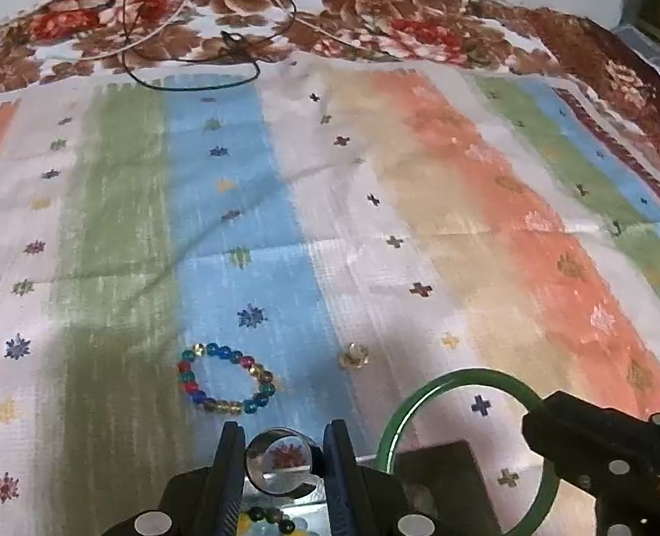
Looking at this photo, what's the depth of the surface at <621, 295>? ~17.2 in
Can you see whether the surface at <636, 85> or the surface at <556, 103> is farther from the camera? the surface at <636, 85>
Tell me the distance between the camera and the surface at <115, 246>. ~15.1 in
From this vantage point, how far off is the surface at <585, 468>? ~4.9 in
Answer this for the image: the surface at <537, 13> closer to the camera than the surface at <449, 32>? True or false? false
